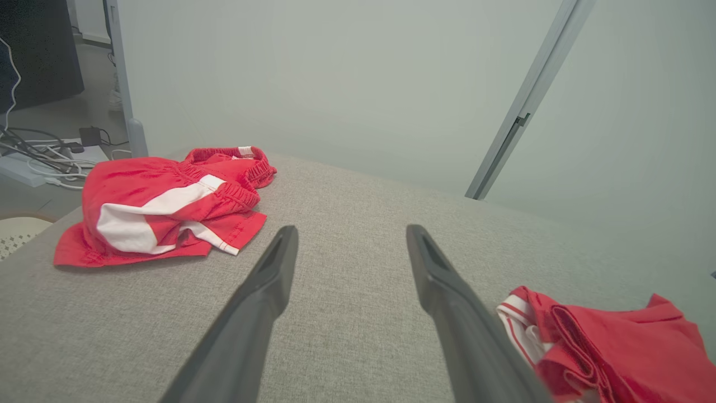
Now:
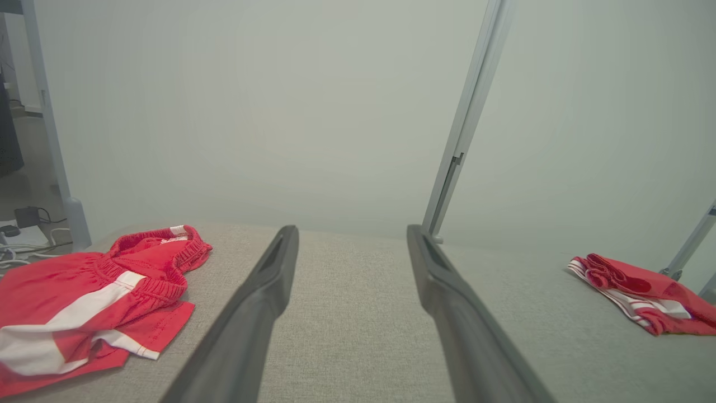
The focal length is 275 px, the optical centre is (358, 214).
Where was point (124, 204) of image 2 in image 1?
[182, 130]
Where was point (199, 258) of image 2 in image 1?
[267, 178]
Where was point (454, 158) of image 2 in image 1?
[518, 118]
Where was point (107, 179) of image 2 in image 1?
[168, 104]
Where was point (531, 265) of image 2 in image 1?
[587, 236]
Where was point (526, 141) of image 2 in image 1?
[601, 109]
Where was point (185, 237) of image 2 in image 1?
[253, 158]
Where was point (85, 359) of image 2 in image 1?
[173, 245]
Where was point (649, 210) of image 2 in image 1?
out of view
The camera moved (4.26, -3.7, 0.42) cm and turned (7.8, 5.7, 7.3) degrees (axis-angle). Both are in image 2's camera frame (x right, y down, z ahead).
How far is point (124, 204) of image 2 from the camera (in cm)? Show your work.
Match in image 1: (182, 130)
Lens distortion: too large to triangulate
Estimated depth ≈ 69.9 cm
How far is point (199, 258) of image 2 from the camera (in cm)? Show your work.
Match in image 1: (267, 178)
Lens distortion: small
With the camera's turn undone = (267, 178) rotated by (-7.8, -5.7, -7.3) degrees = (235, 229)
Shift in x = 235 - 199 = 36 px
Pixels from centre = 235 - 358 = -123 px
Depth = (focal length × move right - pixels from centre × move ahead) / shift = (275 × 4.26 - (-123) × 0.42) / 36 = (1171.5 - (-51.66)) / 36 = 1223.16 / 36 = 34.0 cm
